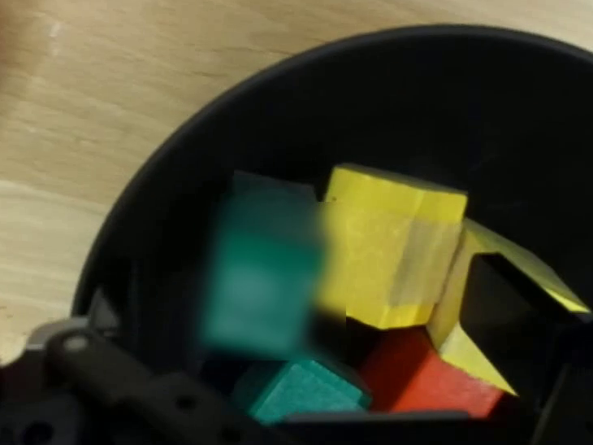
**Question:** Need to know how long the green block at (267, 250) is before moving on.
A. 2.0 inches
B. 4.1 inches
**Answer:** A

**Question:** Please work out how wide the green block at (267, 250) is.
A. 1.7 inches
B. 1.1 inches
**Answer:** B

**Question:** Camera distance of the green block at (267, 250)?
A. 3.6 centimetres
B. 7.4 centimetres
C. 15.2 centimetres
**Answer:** C

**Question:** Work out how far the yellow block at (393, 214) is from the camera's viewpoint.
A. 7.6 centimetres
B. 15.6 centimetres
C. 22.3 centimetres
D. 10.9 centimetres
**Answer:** B

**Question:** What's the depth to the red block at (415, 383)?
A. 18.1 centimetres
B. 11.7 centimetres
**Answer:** A

